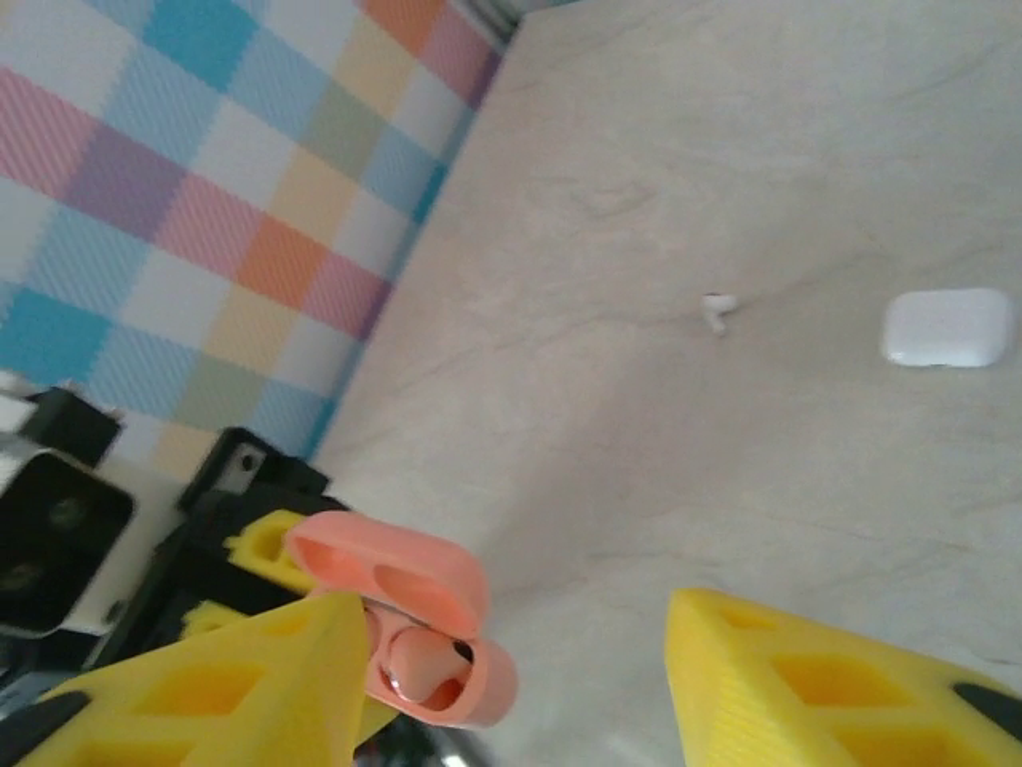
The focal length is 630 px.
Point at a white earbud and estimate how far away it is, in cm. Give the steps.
Pixel: (719, 310)
Edges: (720, 294), (720, 334)
Size in the image = 334 - 294 = 40 px
Physical size ~ 2.9 cm
Depth = focal length * physical size / size in the image = 630 * 2.9 / 40 = 45.7 cm
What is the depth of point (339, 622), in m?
0.081
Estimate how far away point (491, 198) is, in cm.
70.6
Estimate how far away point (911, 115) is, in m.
0.417
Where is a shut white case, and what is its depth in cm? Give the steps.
Pixel: (949, 326)
Edges: (949, 290), (949, 366)
Size in the image = 366 - 290 = 76 px
Physical size ~ 4.4 cm
Depth = focal length * physical size / size in the image = 630 * 4.4 / 76 = 36.5 cm
